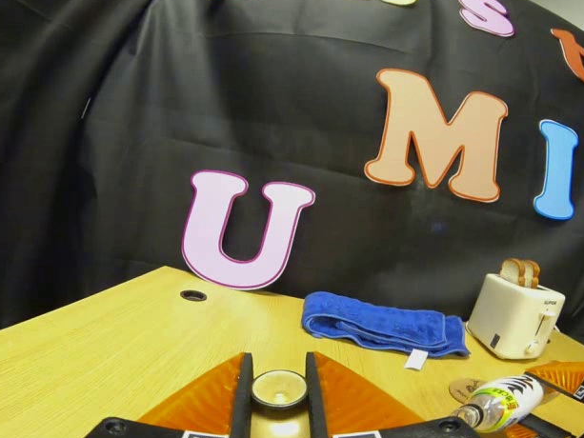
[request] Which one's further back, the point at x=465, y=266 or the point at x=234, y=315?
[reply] The point at x=465, y=266.
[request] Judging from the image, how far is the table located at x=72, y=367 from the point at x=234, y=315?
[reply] 32.7 cm.
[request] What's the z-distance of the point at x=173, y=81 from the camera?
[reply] 74.1 cm.
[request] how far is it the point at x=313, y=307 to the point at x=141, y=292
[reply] 34.4 cm.
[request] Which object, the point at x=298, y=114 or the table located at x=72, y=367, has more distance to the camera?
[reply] The point at x=298, y=114.
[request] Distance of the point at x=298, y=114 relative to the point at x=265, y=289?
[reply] 50.0 cm.
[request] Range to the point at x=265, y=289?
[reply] 72.9 cm.
